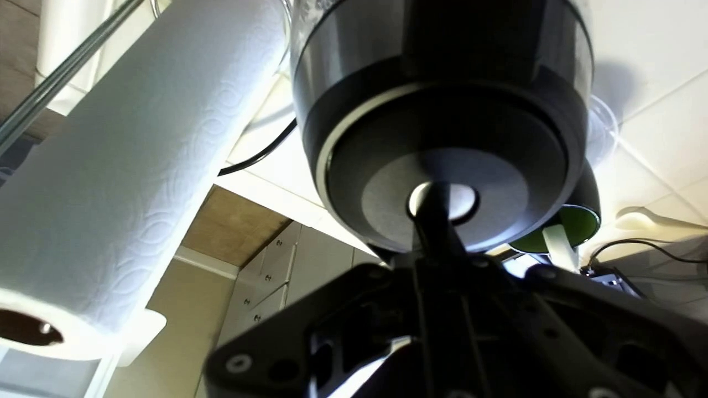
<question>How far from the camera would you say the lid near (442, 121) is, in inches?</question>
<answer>Approximately 5.2 inches.</answer>
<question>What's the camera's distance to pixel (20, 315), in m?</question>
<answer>Approximately 0.177 metres.</answer>
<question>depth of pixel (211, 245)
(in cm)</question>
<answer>Approximately 229.0 centimetres.</answer>
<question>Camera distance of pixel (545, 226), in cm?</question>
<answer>Approximately 40.7 centimetres.</answer>
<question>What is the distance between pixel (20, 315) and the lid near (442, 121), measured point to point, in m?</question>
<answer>Approximately 0.196 metres.</answer>
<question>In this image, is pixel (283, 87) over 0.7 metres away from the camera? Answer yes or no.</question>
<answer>No.</answer>
